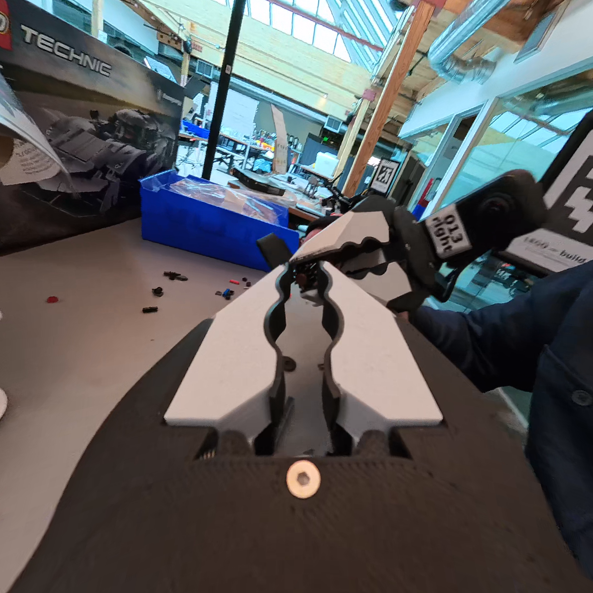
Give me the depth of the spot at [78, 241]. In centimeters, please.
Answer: 41.7
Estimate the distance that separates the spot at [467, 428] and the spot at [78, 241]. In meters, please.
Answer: 0.524
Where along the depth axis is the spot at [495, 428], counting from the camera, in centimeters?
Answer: 6.0
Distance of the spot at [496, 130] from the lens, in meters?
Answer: 3.639
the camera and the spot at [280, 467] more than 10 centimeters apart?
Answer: no
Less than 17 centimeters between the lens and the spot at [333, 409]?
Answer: yes
